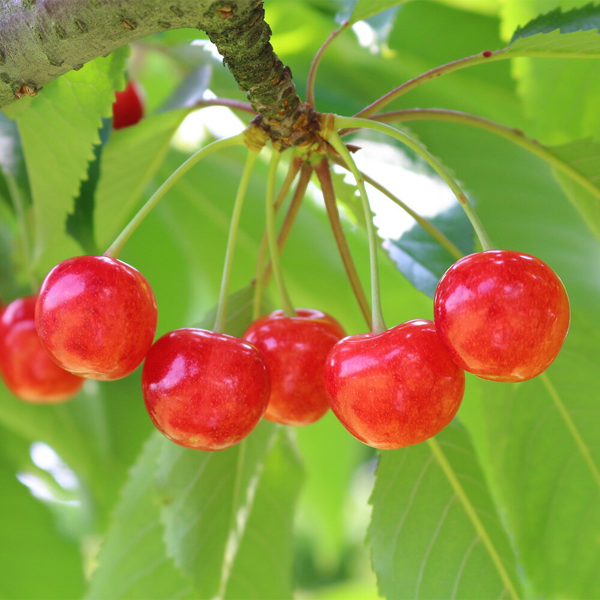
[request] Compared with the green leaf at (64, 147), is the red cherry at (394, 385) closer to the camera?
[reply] Yes.
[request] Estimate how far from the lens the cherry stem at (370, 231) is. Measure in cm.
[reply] The depth of the cherry stem at (370, 231) is 18.1cm.
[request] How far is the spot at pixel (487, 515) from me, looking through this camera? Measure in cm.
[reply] The depth of the spot at pixel (487, 515) is 23.4cm.
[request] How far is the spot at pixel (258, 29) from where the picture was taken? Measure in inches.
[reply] From the lens, the spot at pixel (258, 29) is about 6.7in away.
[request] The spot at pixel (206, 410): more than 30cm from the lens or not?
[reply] No.
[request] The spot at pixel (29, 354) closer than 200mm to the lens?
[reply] No.
